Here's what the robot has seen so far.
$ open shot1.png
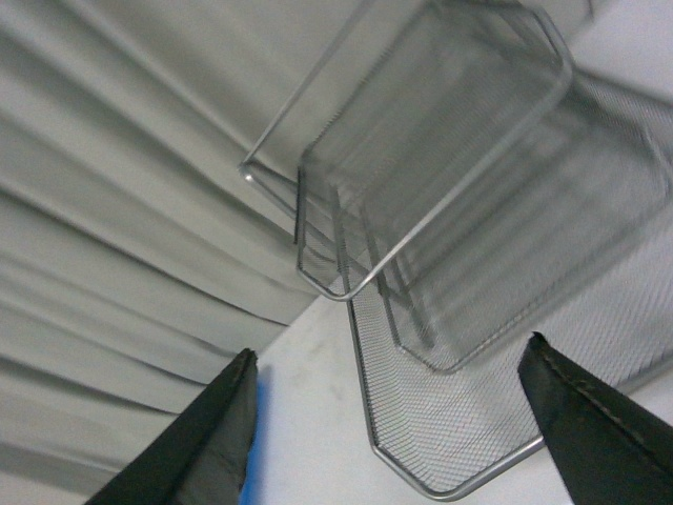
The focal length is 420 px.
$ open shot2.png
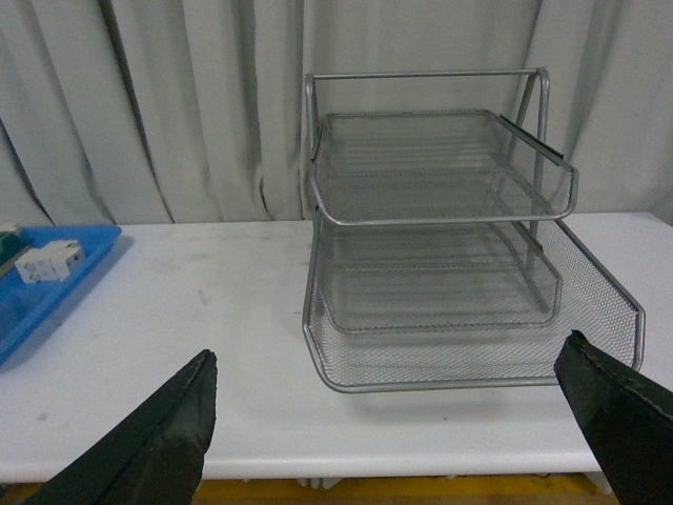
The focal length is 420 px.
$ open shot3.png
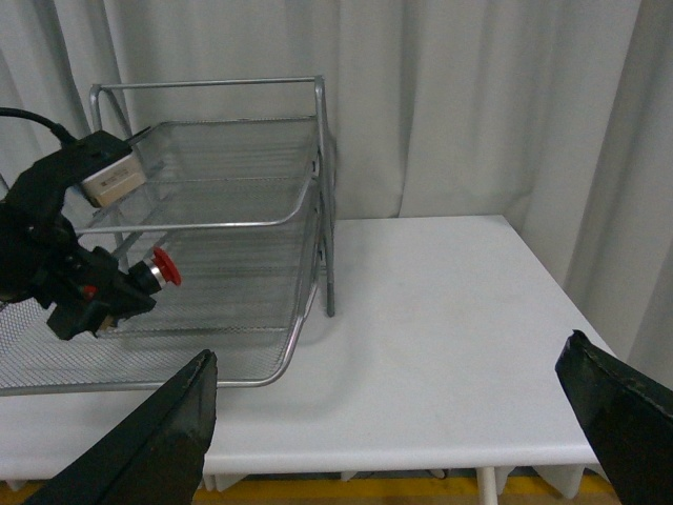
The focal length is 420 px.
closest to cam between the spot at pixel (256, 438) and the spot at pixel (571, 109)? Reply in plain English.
The spot at pixel (256, 438).
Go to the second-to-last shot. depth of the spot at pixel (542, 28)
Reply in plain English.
That's 58.0cm.
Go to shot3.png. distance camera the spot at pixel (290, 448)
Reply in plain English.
Maybe 37.0cm.
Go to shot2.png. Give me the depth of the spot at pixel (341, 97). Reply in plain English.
64.2cm or so.
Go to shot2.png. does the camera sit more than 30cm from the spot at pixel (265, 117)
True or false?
True
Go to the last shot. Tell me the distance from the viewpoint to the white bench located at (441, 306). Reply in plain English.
Its depth is about 53.8cm.
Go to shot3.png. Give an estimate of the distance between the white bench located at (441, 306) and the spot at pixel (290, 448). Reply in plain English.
Looks like 26.5cm.
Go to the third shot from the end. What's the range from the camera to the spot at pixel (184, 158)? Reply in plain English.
The spot at pixel (184, 158) sits about 55.6cm away.
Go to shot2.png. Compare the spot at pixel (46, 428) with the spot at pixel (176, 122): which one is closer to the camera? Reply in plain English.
Looks like the spot at pixel (46, 428).
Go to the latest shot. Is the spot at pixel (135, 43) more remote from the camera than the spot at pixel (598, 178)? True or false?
False
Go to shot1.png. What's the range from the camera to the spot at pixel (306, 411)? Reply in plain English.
The depth is 58.3cm.
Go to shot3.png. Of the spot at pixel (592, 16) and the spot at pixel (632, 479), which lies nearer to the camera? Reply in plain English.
Closer: the spot at pixel (632, 479)
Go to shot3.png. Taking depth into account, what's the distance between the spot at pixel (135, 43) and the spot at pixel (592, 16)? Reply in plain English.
Close to 63.1cm.
